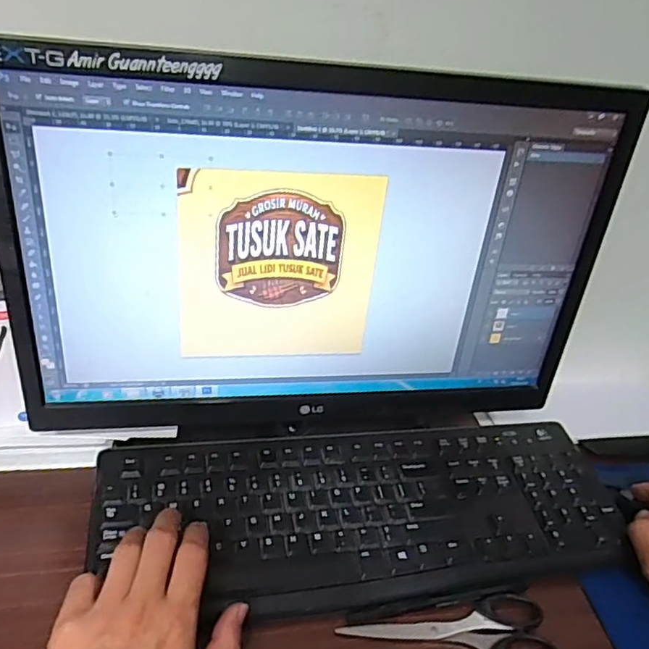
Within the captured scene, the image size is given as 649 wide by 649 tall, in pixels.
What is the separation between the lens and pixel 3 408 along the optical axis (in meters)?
0.46

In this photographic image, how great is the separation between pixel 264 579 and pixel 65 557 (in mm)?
158

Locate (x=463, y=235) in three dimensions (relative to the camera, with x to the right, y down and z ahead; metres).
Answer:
(0.108, -0.069, 0.454)

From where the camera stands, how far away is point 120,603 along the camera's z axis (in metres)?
0.33

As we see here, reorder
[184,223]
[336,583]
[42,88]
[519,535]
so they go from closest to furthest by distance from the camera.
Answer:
1. [42,88]
2. [184,223]
3. [336,583]
4. [519,535]

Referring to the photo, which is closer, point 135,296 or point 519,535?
point 135,296

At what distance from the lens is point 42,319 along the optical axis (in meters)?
0.40

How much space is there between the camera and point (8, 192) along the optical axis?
0.35 metres

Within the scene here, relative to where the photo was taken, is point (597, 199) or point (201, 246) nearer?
point (201, 246)

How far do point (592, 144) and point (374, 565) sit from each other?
13.68 inches

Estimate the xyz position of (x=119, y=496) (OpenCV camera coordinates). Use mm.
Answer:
(-161, 135, 447)

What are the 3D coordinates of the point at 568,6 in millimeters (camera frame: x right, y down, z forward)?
(323, -420, 785)

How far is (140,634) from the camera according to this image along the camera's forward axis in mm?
319

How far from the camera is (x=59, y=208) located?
0.36 meters

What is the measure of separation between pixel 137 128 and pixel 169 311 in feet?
0.42

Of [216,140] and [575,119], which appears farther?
[575,119]

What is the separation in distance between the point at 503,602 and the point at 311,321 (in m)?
0.26

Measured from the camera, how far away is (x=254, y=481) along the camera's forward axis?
478mm

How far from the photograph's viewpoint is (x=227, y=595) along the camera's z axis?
40.6 cm

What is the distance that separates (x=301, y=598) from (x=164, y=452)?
0.17 m

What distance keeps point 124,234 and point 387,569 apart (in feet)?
1.02

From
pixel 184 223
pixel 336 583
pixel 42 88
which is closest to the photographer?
pixel 42 88

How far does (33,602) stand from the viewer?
0.41 m
